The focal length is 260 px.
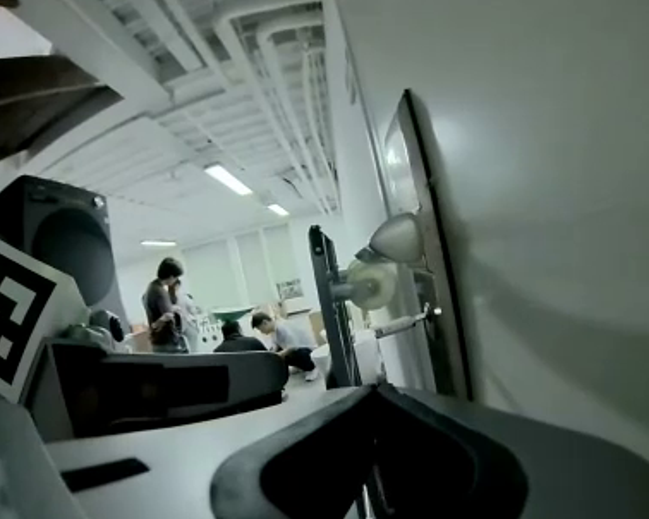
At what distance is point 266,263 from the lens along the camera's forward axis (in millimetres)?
4149

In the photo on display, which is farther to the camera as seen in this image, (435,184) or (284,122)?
(284,122)

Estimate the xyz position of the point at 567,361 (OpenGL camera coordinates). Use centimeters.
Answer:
(10.1, -4.5, -7.6)

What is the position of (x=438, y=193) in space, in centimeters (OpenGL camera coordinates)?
(8.6, 5.1, -18.1)

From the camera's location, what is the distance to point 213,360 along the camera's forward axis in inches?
5.13

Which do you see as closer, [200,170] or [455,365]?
[455,365]

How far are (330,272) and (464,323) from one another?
43.8 centimetres

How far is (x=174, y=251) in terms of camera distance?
390.8cm

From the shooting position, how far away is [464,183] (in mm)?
139

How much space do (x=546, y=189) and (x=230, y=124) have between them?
9.192 ft

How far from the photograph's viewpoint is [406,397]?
0.089 m

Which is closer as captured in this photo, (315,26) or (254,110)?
(315,26)

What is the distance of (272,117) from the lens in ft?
6.394

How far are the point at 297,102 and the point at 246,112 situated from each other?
54.7 centimetres

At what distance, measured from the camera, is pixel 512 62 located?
0.072 meters

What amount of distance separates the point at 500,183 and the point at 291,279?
4133 millimetres

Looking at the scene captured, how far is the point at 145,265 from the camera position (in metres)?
3.859

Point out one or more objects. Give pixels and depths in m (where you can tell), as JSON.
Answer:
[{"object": "thin pin", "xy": [412, 318]}, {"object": "plate", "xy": [394, 238], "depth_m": 0.104}]
